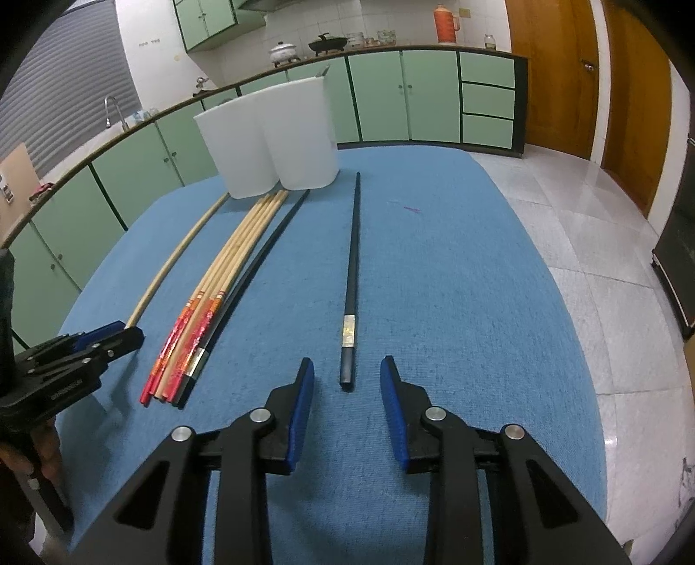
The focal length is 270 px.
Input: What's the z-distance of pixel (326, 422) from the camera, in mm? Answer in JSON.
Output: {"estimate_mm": 117}
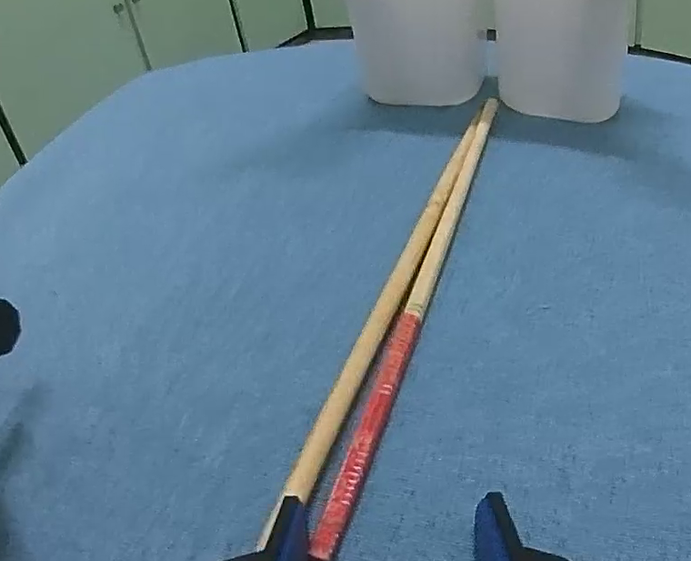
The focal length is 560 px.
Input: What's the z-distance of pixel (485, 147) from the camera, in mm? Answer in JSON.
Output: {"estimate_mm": 254}
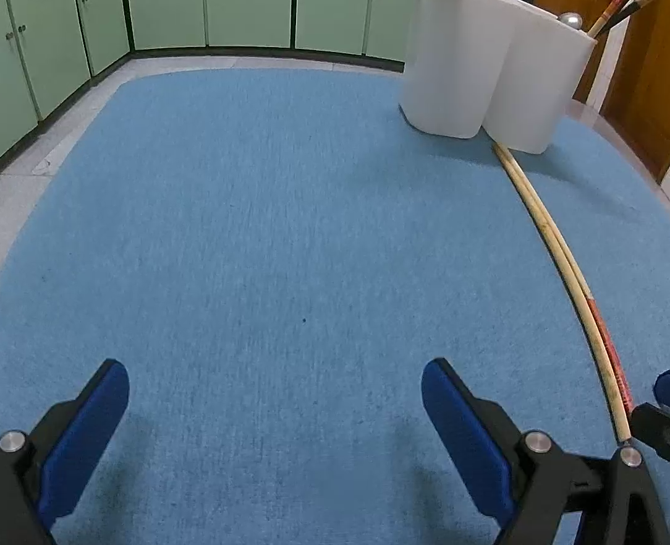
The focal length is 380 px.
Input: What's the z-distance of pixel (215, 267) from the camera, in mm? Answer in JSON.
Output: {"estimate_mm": 177}
